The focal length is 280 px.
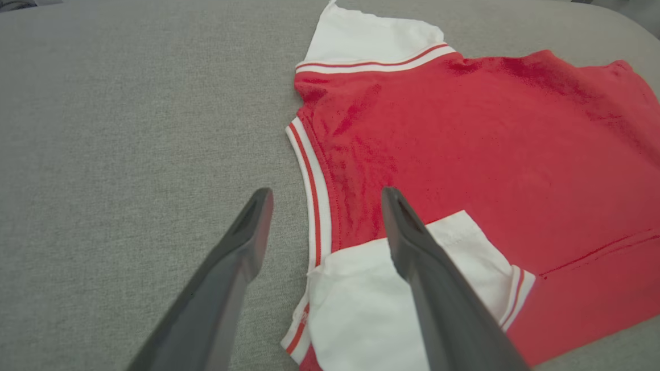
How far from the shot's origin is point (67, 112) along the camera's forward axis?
0.205 m

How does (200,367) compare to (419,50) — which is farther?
(419,50)

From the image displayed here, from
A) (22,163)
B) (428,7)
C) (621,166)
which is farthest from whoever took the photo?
(428,7)

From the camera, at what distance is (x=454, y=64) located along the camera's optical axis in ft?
0.896

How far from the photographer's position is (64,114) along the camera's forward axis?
0.204 metres

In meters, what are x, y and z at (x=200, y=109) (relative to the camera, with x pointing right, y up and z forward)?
(-0.106, 0.063, 0.221)

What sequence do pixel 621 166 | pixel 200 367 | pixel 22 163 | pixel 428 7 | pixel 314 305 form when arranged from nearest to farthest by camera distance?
pixel 200 367 → pixel 314 305 → pixel 22 163 → pixel 621 166 → pixel 428 7

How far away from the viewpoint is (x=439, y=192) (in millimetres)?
216

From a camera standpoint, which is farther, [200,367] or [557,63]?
[557,63]

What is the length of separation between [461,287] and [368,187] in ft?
0.462

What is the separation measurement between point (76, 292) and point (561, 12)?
2.181ft

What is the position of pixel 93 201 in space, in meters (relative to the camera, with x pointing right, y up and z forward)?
(-0.161, -0.011, 0.178)

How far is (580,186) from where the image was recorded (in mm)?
242

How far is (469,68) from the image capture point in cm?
28.0

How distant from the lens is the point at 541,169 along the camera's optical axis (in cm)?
24.2

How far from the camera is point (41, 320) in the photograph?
14.7cm

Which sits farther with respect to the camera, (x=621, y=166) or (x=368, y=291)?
(x=621, y=166)

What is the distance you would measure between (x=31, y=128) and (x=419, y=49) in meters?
0.348

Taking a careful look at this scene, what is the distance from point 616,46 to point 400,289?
499 mm

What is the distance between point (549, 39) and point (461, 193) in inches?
11.91

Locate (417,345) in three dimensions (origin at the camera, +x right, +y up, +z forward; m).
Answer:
(0.052, -0.095, 0.168)

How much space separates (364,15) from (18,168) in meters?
0.349

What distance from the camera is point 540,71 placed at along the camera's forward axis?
0.937 ft
